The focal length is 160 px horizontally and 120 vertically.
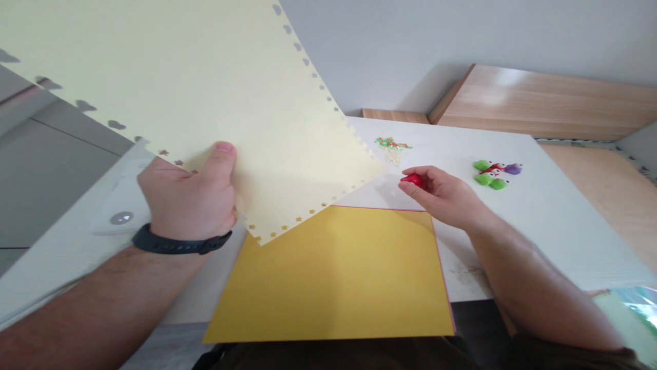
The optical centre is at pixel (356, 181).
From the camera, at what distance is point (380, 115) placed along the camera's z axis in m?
0.898

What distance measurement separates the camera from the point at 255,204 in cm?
18.4

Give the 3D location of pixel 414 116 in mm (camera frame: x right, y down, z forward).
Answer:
(347, -516, 950)

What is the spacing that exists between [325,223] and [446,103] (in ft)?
3.135

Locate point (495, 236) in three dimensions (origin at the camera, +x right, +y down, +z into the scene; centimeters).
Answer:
(16.5, 8.5, 18.8)

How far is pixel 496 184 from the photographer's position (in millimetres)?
356

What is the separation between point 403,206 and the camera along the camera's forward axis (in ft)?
1.013

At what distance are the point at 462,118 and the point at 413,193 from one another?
0.933 m

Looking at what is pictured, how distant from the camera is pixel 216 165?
0.161m

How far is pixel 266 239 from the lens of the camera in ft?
0.590

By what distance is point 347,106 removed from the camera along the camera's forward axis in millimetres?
912

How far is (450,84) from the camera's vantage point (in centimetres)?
79.5

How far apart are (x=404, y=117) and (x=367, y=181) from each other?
0.884m

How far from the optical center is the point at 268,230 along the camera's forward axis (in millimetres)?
181

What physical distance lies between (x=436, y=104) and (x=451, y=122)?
6.56 inches

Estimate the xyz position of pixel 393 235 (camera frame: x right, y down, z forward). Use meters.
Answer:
(0.063, 0.117, 0.267)
